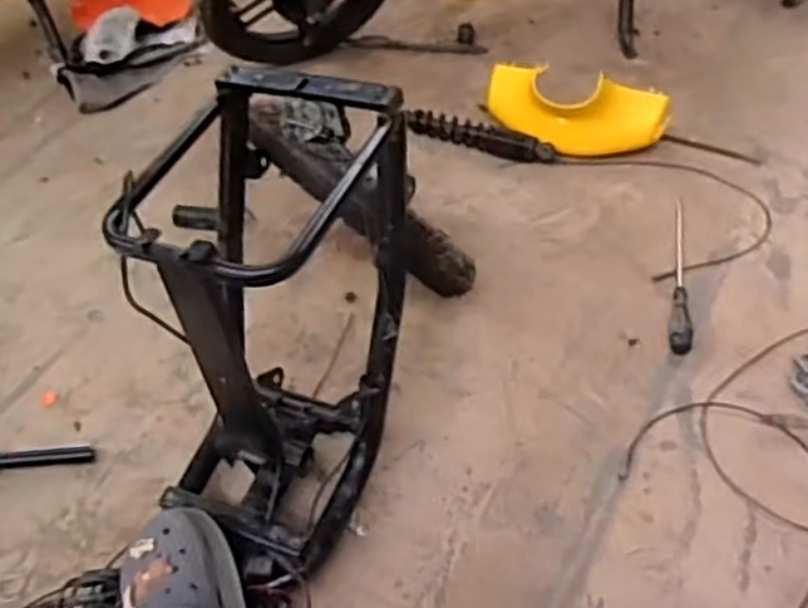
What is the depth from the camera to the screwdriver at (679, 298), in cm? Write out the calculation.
Edge pixels: (680, 200), (680, 355)
Actual span across the line of sight ≈ 22.1 cm
Span in pixels = 355 − 200 = 155 px
Focal length ≈ 820 px
Depth = focal length × actual span ÷ span in pixels = 820 × 22.1 ÷ 155 = 116.9 cm
